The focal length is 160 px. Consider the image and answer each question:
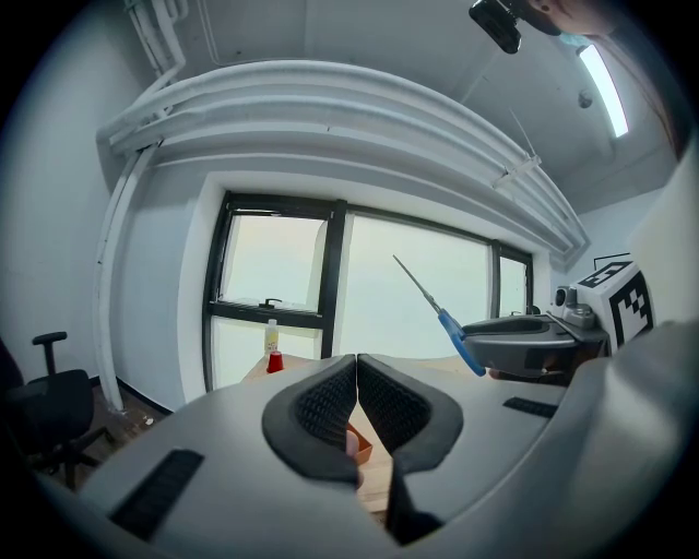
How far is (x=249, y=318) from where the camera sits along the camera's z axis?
1.035 meters

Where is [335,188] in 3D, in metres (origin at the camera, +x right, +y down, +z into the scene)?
(-0.099, -0.588, 1.000)

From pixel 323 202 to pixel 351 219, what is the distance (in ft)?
0.802

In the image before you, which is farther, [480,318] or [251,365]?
[480,318]

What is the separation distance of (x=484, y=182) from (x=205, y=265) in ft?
6.923

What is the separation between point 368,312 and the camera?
1.199 metres

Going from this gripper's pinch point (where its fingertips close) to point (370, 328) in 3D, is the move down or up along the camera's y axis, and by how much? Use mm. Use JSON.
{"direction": "down", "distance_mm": 320}

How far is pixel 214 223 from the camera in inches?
38.15

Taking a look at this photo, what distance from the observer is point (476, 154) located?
2.393ft

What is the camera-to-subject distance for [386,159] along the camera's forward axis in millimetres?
962

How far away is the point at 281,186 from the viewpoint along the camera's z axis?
3.270 ft

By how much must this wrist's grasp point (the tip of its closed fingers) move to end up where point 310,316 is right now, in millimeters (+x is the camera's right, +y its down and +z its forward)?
(-282, 207, 981)

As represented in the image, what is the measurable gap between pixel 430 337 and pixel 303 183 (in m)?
1.517

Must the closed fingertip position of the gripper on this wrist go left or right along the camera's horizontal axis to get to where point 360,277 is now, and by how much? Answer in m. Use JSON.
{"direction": "right", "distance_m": 0.066}

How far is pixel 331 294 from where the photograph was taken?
3.608 feet

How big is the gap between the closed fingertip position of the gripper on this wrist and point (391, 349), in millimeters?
1239

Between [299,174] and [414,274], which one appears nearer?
[299,174]

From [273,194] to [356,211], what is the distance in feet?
2.118

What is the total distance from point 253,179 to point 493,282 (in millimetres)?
2275

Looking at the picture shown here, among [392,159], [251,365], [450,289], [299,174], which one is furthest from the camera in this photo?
[450,289]

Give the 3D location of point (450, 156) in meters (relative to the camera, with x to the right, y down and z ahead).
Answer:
(0.611, -0.748, 0.788)

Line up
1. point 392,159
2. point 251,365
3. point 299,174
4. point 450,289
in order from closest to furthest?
point 299,174 < point 392,159 < point 251,365 < point 450,289

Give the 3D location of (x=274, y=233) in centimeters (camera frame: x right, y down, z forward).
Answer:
(-57.2, -33.7, 115.0)

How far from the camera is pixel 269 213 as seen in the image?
42.92 inches

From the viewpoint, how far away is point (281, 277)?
1143mm

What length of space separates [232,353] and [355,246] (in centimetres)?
124.6

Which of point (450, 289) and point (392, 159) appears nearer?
point (392, 159)
